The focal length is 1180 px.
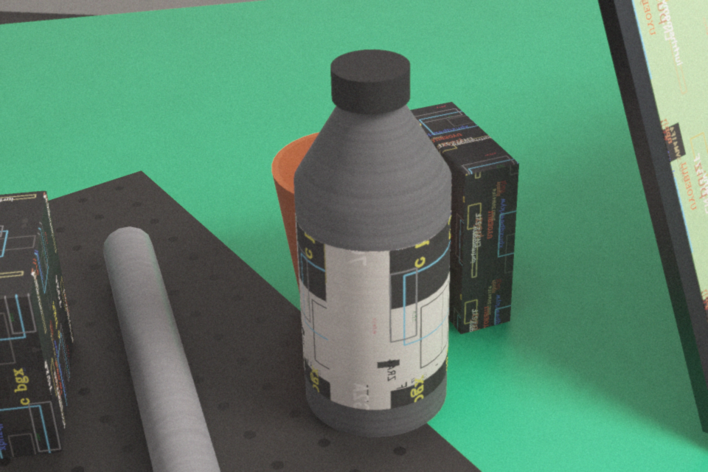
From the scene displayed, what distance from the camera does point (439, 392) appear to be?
50.4 centimetres

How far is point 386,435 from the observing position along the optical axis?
1.631 feet

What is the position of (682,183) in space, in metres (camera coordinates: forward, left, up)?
(0.466, -0.130, 0.021)

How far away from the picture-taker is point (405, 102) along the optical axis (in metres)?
0.441

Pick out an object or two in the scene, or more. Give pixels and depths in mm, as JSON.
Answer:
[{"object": "bottle", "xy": [373, 254], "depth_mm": 448}]

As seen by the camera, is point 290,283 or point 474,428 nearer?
point 474,428

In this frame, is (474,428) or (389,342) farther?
(474,428)

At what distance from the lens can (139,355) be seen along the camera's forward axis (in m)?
0.511

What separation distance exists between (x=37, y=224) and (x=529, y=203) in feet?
0.936

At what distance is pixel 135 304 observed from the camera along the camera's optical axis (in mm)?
540

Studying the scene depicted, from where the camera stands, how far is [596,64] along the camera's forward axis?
81.8 centimetres

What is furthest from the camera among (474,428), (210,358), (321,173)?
(210,358)

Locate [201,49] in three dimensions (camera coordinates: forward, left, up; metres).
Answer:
(0.857, 0.111, 0.136)

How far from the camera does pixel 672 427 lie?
501mm

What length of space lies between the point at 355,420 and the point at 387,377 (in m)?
0.027

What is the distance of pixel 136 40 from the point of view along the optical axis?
0.873 metres

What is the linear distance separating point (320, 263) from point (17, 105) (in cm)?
39.9

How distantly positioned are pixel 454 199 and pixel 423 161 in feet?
0.278
